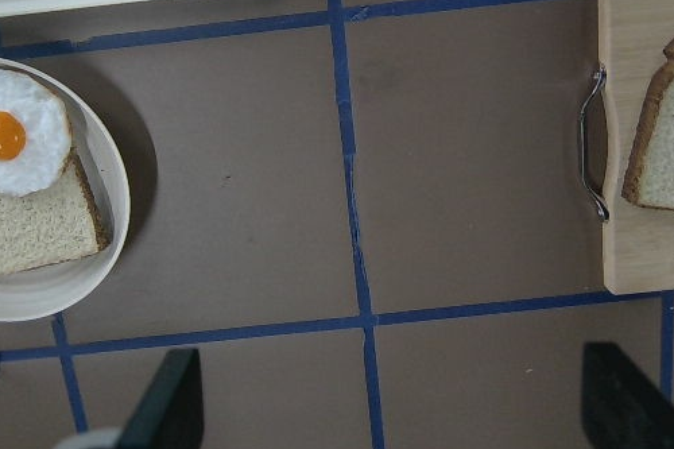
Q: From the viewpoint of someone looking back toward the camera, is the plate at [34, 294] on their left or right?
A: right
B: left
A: A
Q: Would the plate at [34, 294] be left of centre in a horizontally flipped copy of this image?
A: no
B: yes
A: A
